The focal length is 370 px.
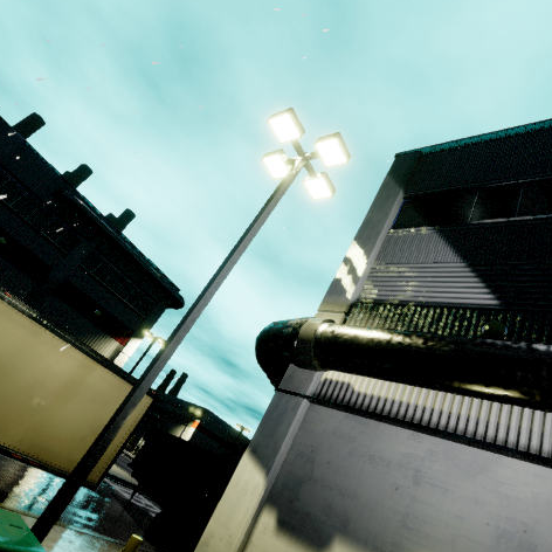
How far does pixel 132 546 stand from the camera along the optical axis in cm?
632

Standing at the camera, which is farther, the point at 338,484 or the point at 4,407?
the point at 4,407

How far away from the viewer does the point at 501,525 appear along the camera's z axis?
5.30 meters

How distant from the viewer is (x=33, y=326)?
9174 mm

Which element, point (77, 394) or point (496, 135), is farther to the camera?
point (496, 135)

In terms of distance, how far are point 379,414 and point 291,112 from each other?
6944 millimetres

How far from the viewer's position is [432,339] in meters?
6.38

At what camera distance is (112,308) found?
31.8m

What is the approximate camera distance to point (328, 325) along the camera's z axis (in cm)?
803

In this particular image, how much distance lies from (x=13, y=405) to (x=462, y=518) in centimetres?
954

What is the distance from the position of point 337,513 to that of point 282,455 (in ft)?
5.72

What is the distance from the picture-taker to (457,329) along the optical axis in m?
7.97

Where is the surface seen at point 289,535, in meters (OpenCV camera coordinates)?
(0.28, 4.96, 6.92)

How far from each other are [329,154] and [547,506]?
795 centimetres

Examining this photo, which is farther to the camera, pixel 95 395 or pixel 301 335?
pixel 95 395

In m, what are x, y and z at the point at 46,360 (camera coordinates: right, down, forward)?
(-5.47, 2.07, 9.34)

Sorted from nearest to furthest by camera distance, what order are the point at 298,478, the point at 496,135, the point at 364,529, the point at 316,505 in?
the point at 364,529 → the point at 316,505 → the point at 298,478 → the point at 496,135

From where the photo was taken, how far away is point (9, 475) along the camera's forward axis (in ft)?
42.3

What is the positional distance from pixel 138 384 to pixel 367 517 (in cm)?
466

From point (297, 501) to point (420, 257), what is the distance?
6.75m

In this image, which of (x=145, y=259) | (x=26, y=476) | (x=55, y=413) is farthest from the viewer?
(x=145, y=259)

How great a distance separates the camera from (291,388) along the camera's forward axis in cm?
908

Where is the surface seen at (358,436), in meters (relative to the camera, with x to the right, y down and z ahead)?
(1.74, 3.35, 7.51)
